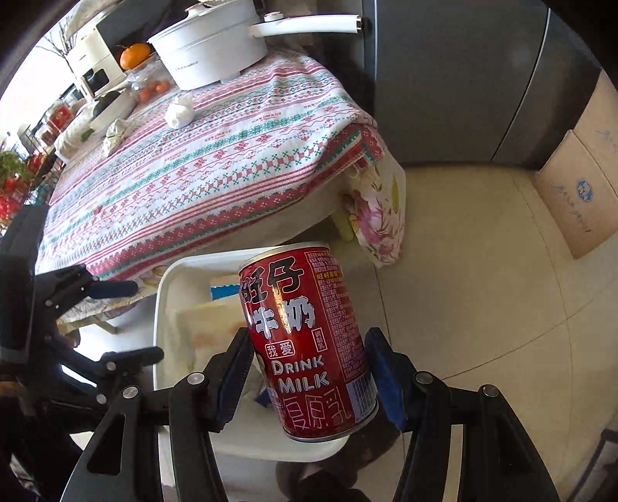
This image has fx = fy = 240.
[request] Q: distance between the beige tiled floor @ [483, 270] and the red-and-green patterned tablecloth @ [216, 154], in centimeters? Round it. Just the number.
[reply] 58
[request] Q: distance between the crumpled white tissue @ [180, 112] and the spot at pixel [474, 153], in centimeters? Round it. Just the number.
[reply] 70
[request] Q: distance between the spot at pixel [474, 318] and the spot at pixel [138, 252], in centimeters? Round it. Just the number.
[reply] 62
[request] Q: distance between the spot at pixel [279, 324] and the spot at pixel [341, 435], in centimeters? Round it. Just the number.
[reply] 5
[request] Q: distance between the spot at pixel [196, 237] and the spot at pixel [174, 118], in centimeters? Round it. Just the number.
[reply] 22
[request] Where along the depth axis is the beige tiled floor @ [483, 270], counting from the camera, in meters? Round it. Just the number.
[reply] 0.46
